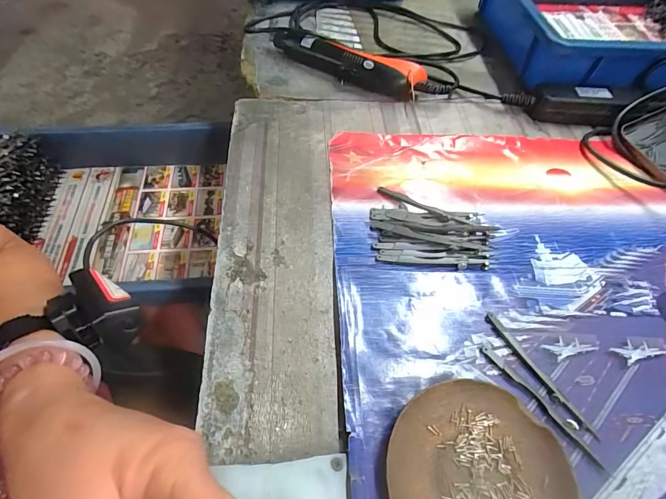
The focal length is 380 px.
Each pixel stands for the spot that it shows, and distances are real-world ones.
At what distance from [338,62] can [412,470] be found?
444 millimetres

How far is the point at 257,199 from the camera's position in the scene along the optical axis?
0.371 meters

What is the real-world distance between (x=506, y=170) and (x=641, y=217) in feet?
0.447

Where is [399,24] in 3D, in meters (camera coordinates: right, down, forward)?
(0.102, -0.345, 0.583)

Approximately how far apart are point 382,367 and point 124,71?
6.059ft

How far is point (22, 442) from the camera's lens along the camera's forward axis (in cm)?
16.5

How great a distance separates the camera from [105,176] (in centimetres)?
62.1

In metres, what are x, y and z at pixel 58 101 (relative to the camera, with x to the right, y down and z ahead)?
(-1.116, -0.603, 1.533)

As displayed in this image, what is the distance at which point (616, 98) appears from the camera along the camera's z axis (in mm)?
445

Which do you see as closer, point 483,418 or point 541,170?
point 483,418

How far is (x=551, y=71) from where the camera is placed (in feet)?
1.497

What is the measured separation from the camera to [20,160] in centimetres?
54.2

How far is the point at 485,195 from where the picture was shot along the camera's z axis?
15.41 inches

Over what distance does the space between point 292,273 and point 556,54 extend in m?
0.395

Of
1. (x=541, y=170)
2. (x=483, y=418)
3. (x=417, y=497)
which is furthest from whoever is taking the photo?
(x=541, y=170)

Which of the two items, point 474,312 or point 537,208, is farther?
point 537,208

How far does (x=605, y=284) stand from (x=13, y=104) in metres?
2.061

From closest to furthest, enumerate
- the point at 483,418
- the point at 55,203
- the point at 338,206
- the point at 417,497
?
the point at 417,497 → the point at 483,418 → the point at 338,206 → the point at 55,203

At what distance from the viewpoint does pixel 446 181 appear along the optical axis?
400 millimetres

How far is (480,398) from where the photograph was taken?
0.870 ft

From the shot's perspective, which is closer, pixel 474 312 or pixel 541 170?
pixel 474 312

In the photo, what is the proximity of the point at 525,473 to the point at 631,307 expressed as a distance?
17.9 centimetres

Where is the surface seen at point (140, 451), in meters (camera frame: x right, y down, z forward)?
(-0.086, 0.090, 0.168)
